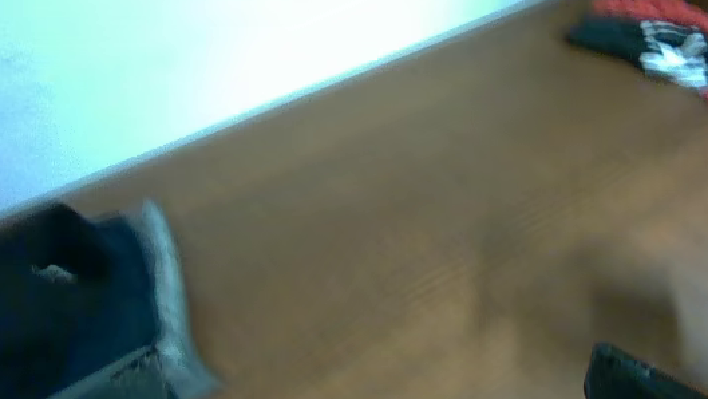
pixel 428,336 depth (inches):
16.0
pixel 101,316 observed depth (inches):
15.1
distance from camera to pixel 99,81 (inches):
21.7
